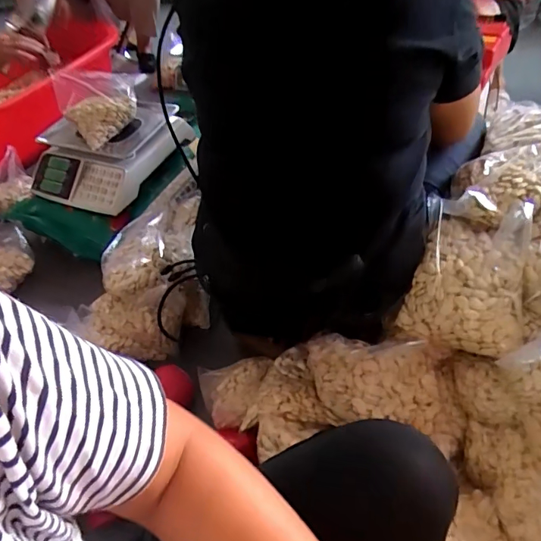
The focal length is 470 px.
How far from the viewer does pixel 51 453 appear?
9.96 inches

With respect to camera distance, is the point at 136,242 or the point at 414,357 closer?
the point at 414,357

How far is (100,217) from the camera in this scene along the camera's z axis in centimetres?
117.1

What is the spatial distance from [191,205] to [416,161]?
63.3cm

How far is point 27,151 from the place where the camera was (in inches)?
55.39

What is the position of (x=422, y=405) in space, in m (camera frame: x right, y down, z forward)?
(0.211, 0.188, 0.652)

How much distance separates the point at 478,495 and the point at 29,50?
1252 mm

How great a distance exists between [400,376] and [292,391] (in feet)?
0.58

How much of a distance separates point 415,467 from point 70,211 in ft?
3.51

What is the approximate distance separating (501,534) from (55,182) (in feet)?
3.90

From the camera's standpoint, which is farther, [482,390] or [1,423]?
[482,390]

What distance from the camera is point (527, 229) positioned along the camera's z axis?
0.68m

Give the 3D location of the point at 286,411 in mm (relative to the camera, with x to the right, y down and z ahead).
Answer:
(25, 218, 729)

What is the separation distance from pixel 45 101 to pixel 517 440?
1.36 meters

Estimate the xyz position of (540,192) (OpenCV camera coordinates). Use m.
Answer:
(0.402, -0.117, 0.700)

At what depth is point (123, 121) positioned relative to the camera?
116.8 cm

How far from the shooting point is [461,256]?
2.253 feet

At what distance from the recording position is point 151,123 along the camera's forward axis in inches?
48.91

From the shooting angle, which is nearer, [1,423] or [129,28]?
[1,423]

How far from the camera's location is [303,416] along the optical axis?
0.73 metres

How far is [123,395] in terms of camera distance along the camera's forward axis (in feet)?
1.01

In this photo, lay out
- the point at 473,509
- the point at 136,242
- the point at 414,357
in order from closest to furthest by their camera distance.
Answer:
the point at 473,509, the point at 414,357, the point at 136,242

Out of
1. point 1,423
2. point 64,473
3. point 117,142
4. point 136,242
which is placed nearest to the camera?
point 1,423
